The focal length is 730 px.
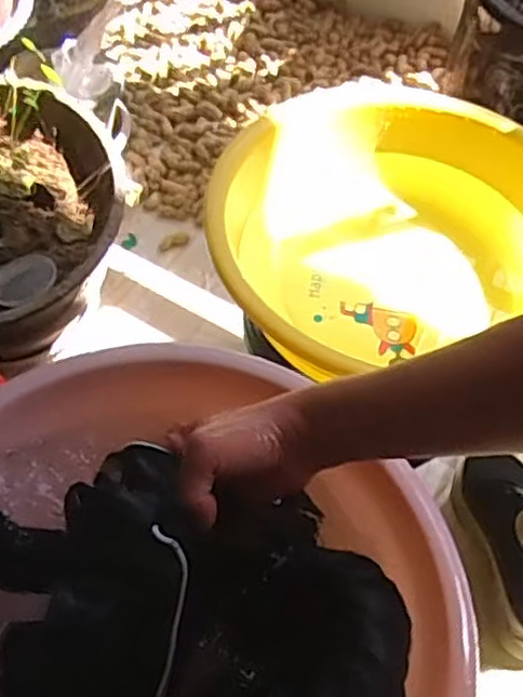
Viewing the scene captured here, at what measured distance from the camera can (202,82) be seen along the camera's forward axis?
1196mm

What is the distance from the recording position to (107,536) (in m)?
0.471

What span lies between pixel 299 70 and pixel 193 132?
0.221 metres

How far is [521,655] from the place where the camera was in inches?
29.35

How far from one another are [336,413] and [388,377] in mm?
34

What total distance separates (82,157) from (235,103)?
395 millimetres

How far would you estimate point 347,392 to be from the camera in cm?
40.3

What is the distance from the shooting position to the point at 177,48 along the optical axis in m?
1.251

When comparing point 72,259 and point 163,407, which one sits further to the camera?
point 72,259

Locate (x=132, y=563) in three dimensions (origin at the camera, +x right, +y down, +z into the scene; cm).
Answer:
(-8.6, 14.3, 46.9)

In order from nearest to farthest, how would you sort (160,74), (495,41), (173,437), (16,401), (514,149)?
(173,437) → (16,401) → (514,149) → (495,41) → (160,74)

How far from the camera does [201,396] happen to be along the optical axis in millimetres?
527

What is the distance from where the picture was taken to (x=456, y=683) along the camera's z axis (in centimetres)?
40.7

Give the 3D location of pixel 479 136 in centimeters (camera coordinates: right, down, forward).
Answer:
(20.6, -20.0, 74.0)

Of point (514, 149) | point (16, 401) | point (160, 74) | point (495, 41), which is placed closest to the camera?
point (16, 401)

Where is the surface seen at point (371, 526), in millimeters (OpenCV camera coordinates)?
(71, 118, 479)

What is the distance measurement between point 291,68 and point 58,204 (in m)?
0.571

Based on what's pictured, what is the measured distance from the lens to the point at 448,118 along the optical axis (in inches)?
29.25

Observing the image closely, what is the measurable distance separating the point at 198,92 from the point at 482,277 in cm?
64.7

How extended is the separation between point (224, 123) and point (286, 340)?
0.683 metres

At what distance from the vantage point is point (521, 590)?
2.417 feet

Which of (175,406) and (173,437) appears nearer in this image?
(173,437)

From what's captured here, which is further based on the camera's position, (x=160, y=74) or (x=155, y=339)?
(x=160, y=74)
